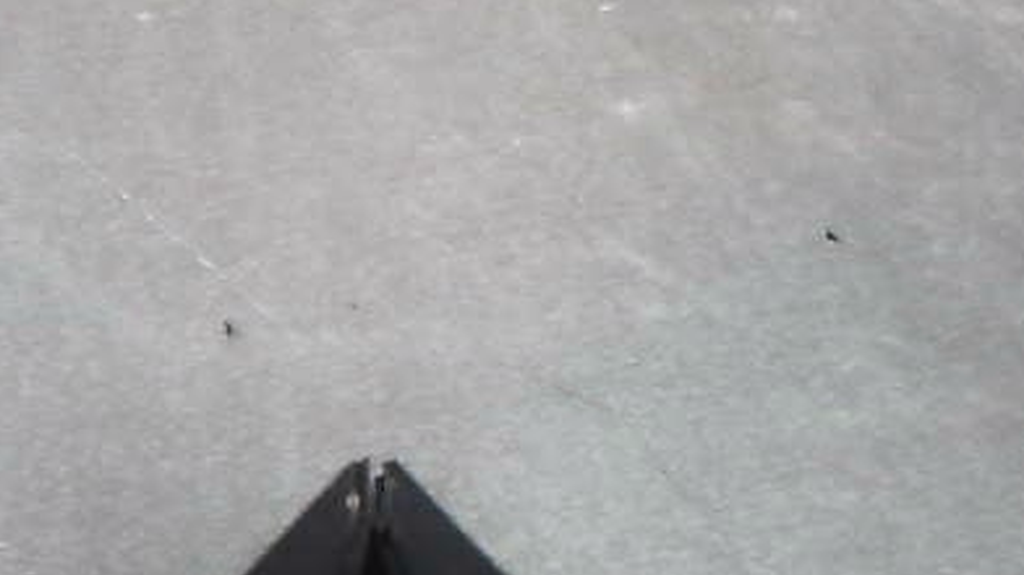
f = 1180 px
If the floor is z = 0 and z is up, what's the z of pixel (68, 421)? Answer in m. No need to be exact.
0.00 m
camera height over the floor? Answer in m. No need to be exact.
0.19 m
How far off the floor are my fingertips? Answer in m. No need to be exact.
0.08 m
